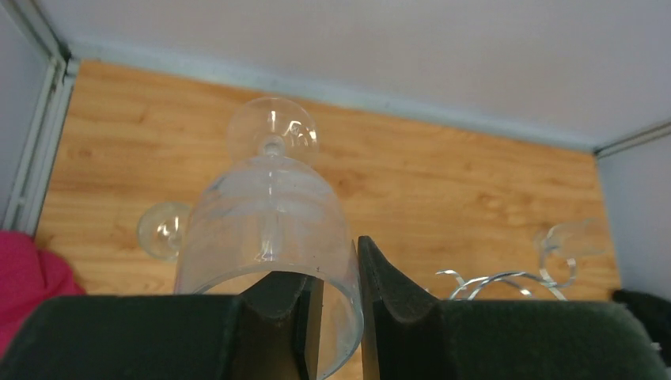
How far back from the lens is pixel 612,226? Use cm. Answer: ~86.0 centimetres
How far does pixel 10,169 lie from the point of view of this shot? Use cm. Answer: ~46.0 centimetres
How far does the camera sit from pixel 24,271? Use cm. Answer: ~39.1 centimetres
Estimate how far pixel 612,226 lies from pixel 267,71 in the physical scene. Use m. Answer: ~0.912 metres
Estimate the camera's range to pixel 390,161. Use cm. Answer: ~65.7 centimetres
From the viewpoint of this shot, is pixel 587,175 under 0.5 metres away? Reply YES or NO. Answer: NO
